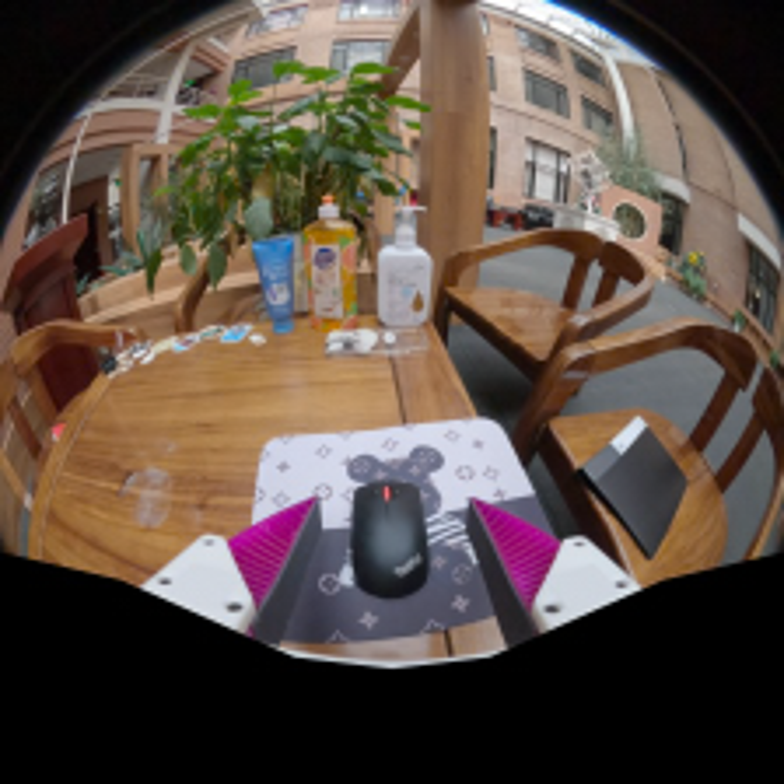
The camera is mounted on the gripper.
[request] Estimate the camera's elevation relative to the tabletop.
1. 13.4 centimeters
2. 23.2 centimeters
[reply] 2
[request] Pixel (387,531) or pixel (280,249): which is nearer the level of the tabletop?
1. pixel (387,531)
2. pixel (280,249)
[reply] 1
